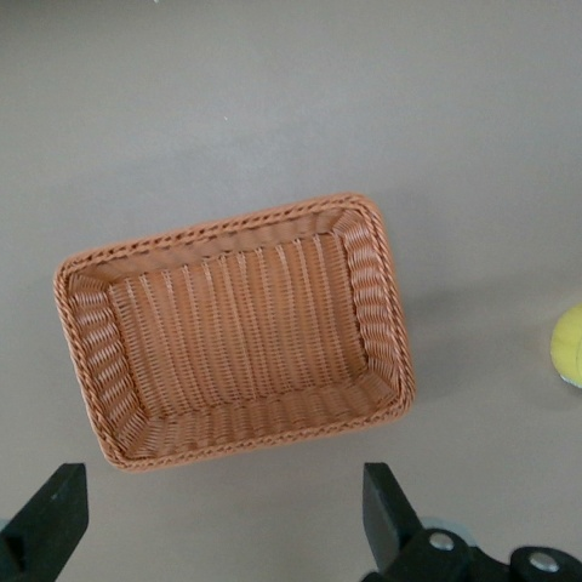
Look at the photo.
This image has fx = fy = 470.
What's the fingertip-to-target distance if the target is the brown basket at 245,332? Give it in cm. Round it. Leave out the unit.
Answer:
38
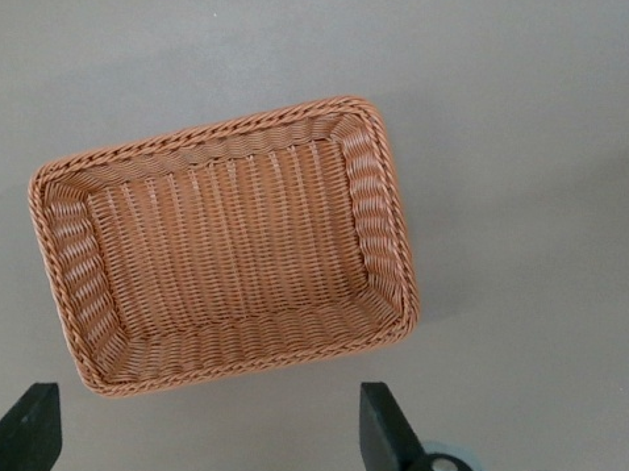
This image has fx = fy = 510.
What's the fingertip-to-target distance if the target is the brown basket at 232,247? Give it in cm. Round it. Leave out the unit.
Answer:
38
